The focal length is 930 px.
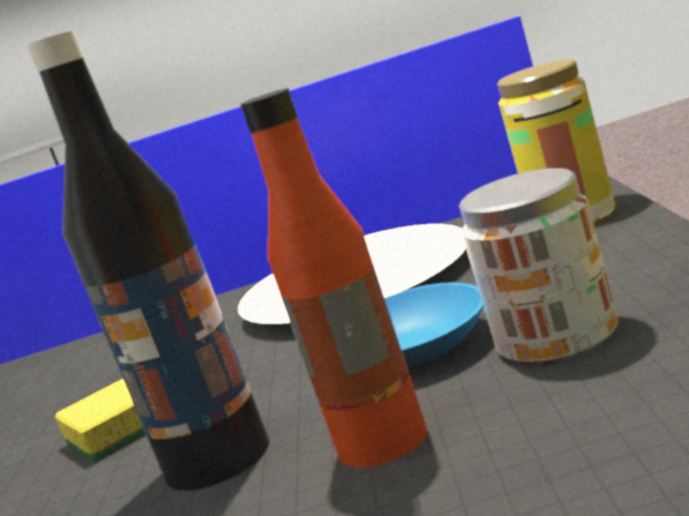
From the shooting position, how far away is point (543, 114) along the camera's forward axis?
844mm

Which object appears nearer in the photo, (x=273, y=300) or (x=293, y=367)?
(x=293, y=367)

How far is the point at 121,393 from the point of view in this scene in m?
0.76

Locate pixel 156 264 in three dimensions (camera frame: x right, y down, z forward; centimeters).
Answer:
(-11.7, 0.4, 58.3)

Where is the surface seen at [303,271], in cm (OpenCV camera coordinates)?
(-2.4, 0.8, 54.0)

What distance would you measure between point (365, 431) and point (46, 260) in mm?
883

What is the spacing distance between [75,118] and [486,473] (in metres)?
0.32

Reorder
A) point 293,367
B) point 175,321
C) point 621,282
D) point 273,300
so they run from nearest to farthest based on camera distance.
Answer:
1. point 175,321
2. point 621,282
3. point 293,367
4. point 273,300

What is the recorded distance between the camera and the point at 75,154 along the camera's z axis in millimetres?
579

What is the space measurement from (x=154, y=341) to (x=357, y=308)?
5.35 inches

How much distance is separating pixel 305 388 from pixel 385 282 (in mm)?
207

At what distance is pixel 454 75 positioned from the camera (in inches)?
50.52

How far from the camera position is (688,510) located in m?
0.43

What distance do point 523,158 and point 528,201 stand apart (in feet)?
0.95

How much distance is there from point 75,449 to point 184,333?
220 mm

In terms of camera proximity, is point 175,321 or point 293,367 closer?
point 175,321

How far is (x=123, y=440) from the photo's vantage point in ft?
2.39

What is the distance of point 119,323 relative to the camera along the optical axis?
59.1cm

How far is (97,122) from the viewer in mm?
581

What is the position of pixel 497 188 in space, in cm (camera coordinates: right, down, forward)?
(10.6, -4.8, 64.6)

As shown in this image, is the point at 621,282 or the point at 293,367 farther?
the point at 293,367

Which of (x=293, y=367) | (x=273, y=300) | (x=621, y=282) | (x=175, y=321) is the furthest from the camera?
(x=273, y=300)

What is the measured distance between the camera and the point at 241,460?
622mm
